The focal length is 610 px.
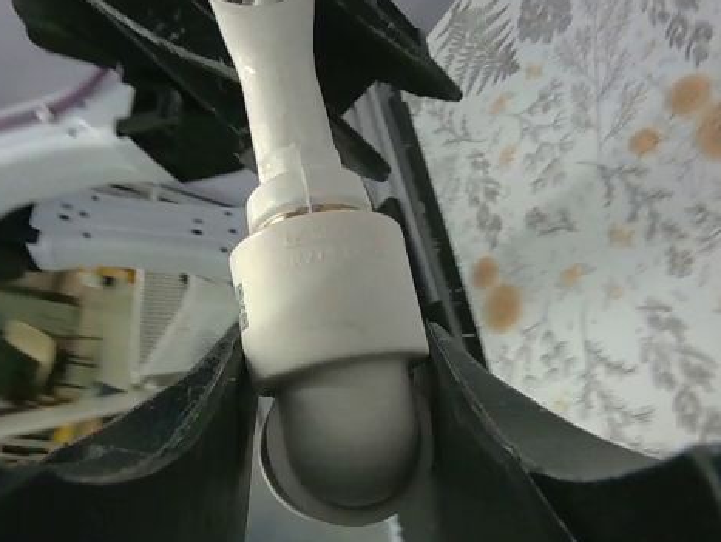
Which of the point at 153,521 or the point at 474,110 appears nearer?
the point at 153,521

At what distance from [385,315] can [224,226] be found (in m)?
0.422

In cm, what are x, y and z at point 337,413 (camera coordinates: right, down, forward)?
(-0.4, 2.6, 11.2)

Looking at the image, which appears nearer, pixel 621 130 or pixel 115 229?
pixel 621 130

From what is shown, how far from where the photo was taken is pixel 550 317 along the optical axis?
0.451 metres

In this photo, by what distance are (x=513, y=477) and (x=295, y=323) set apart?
52mm

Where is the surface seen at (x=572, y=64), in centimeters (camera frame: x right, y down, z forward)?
(17.2, -16.8, 49.2)

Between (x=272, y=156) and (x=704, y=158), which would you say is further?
(x=704, y=158)

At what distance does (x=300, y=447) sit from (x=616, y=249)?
14.16 inches

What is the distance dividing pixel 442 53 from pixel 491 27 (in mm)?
74

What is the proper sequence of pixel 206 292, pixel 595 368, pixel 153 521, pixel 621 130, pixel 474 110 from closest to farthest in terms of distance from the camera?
pixel 153 521
pixel 595 368
pixel 621 130
pixel 474 110
pixel 206 292

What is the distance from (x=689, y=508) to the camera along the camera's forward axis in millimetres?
42

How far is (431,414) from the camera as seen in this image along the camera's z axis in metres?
0.133

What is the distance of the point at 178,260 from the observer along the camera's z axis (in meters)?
0.503

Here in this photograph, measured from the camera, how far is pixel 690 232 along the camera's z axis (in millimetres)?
376

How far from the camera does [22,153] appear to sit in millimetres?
372

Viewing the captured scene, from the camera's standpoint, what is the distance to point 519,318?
18.74 inches

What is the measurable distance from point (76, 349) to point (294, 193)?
178.59 inches

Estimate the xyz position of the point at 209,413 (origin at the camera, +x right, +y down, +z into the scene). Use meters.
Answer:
(-0.023, 0.022, 0.091)

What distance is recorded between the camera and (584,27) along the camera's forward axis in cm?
48.8

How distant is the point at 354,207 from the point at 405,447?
1.90 inches

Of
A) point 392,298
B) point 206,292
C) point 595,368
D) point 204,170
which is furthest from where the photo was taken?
point 206,292

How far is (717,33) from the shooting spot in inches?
15.42
